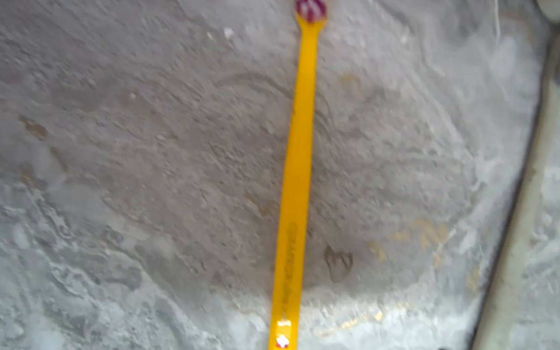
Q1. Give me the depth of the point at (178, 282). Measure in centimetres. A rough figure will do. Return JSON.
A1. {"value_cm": 13}

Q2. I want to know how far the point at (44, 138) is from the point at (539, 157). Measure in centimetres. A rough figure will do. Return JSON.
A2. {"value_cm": 21}

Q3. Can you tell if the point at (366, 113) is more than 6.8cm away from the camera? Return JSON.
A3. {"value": true}

